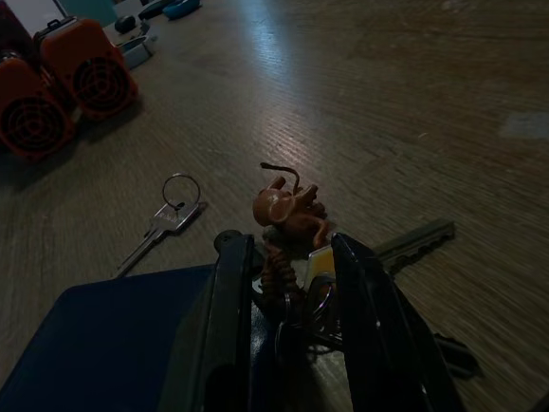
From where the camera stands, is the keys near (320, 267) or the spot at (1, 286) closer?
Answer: the keys near (320, 267)
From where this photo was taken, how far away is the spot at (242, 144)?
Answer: 23.9 cm
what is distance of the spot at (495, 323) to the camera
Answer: 10.5 cm
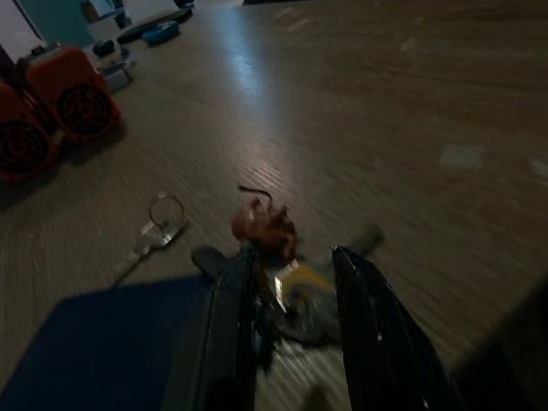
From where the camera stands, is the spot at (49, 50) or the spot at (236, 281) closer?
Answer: the spot at (236, 281)
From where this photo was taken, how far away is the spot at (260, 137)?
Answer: 28.5 cm
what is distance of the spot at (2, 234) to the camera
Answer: 30.7 cm
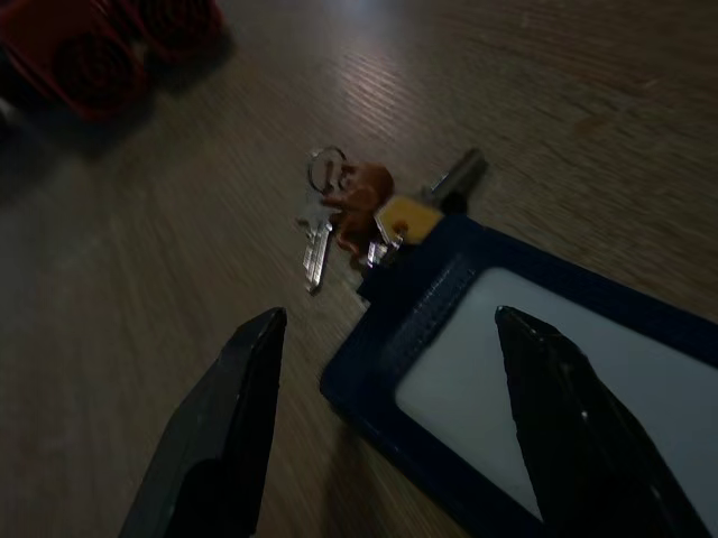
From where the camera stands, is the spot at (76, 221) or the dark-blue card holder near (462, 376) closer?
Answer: the dark-blue card holder near (462, 376)
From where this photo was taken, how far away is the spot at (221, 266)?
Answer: 17.7 cm
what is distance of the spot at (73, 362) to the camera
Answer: 18.1 cm
